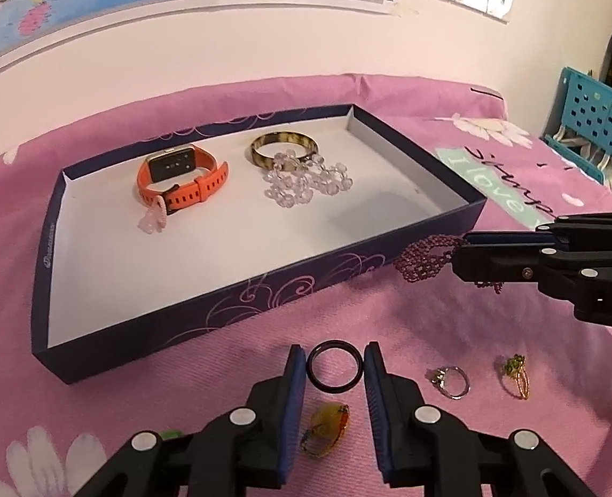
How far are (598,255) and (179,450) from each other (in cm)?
16.1

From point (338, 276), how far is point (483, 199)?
12.6 centimetres

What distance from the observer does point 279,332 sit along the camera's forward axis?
0.537 ft

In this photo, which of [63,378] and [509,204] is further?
[509,204]

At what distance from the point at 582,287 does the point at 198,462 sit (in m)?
0.131

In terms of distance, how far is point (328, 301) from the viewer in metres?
0.179

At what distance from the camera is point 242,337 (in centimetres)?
16.1

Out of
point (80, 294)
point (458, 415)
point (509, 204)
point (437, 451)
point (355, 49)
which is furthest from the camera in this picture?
point (355, 49)

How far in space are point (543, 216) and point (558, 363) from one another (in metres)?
0.174

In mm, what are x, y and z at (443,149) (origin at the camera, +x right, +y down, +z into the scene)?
(148, -111, 327)

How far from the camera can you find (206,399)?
134mm

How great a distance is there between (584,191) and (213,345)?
468mm

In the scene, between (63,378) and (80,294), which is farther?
(80,294)

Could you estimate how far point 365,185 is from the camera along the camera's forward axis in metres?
0.265

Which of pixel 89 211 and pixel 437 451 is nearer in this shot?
pixel 437 451

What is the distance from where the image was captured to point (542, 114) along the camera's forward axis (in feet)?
2.147

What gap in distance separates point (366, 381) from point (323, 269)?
7.7 cm

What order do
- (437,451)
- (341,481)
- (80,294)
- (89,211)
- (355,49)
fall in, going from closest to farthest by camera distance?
(437,451) → (341,481) → (80,294) → (89,211) → (355,49)

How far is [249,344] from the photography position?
6.24 inches

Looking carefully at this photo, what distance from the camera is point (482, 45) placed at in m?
0.442

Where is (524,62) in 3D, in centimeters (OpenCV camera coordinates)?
(45.2, -41.3, 50.3)

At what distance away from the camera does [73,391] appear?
0.126 m

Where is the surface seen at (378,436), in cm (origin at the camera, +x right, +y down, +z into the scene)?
(1.8, 4.9, 7.4)
